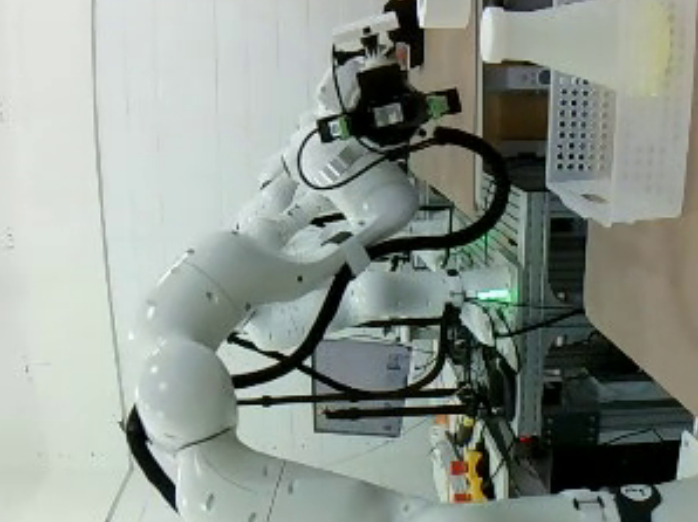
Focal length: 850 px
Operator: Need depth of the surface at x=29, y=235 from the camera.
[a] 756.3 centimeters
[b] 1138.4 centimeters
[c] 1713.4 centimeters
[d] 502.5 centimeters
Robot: d
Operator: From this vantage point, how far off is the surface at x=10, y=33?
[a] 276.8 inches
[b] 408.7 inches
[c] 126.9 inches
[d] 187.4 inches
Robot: d
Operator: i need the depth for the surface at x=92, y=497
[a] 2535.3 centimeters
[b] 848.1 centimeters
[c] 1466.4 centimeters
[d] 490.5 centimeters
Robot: d
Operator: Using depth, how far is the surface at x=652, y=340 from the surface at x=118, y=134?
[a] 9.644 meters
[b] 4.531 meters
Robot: b
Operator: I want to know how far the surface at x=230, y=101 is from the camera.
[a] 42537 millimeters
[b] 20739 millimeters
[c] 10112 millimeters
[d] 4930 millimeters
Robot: d
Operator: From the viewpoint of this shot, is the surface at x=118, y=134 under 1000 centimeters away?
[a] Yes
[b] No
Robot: a
